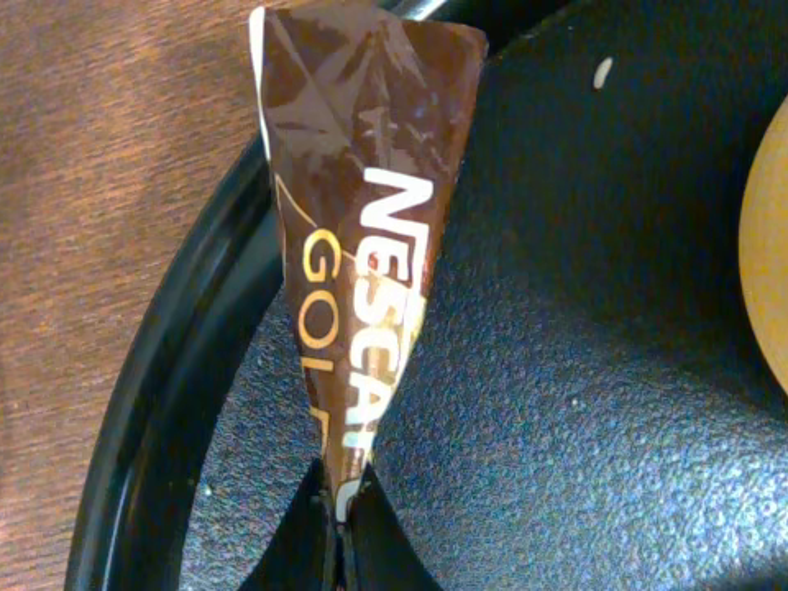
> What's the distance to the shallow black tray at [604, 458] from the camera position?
110 mm.
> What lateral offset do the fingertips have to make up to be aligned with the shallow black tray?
Right by 54 mm.
